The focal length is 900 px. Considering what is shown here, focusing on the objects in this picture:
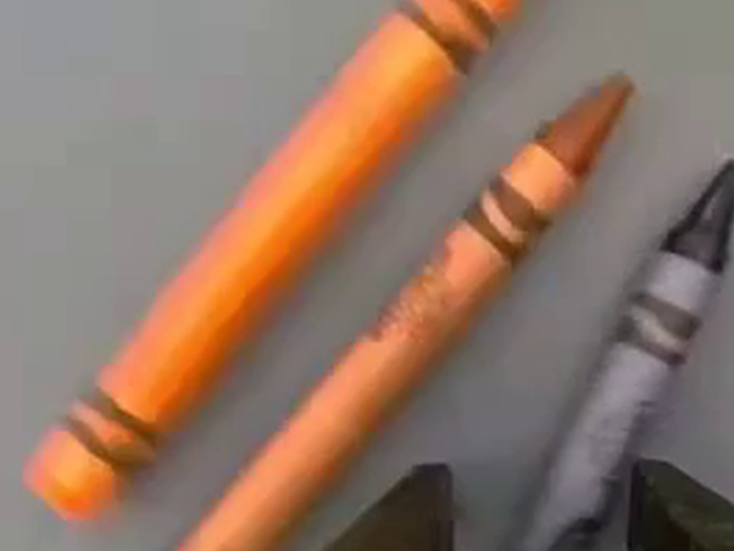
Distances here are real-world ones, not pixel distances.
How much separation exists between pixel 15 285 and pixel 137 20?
35mm

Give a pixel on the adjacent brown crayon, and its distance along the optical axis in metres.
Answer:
[387,368], 0.100 metres

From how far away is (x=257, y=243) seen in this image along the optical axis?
10.1 centimetres

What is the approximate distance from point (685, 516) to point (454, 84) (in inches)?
2.21

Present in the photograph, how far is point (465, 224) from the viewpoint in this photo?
0.332ft

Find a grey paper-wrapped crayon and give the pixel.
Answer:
[621, 382]

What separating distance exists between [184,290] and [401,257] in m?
0.03

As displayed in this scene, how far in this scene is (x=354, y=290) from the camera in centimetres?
11.0

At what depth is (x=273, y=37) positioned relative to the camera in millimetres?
112

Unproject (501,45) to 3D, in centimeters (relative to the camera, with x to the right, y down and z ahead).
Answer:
(1.6, -2.7, 10.9)

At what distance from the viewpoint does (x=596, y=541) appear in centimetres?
10.6

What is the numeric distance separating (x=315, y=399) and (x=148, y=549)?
1.22 inches

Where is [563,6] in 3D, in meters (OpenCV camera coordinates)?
(0.023, -0.032, 0.108)

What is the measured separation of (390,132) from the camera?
0.10 meters

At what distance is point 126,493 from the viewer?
0.11 metres

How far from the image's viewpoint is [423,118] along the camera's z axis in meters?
0.11
